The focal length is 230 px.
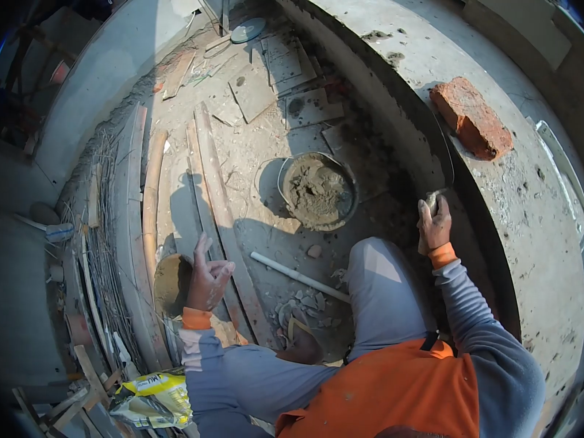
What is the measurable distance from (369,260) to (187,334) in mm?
433

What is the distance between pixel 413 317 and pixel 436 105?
1.531 feet

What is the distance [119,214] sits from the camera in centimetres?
105.6

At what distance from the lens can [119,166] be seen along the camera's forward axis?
1.141m

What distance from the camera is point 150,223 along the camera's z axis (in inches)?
41.15

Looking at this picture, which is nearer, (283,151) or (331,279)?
(331,279)

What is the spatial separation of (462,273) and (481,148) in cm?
24.9

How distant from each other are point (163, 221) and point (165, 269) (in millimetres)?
474

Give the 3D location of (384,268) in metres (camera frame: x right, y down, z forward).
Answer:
(0.215, 0.117, 0.487)

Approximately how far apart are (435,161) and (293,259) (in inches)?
23.24

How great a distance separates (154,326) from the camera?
0.862 m

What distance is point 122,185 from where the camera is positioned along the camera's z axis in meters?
1.068

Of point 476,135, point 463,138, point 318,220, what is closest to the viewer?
point 476,135

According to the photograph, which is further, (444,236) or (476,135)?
(444,236)

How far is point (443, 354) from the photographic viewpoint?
347mm

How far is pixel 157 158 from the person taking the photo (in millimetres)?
1146

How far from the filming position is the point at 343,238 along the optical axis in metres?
0.790

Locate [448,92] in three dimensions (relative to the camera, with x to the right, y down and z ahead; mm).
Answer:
(308, -252, 311)

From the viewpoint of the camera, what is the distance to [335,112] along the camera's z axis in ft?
2.805

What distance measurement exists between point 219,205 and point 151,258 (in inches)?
20.67

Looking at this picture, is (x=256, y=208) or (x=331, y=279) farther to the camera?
(x=256, y=208)

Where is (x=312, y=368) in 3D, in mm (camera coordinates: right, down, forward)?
(43, 348, 438)

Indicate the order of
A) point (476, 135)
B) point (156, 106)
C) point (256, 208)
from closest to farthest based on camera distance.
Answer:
1. point (476, 135)
2. point (256, 208)
3. point (156, 106)
